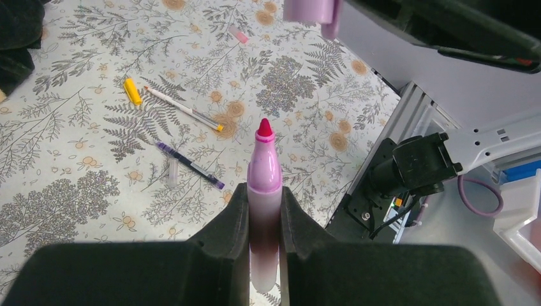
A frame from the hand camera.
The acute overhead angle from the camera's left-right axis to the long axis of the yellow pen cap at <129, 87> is 58 deg.
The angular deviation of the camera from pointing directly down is 31 deg.
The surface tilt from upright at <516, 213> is 3 deg.
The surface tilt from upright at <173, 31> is 90 deg.
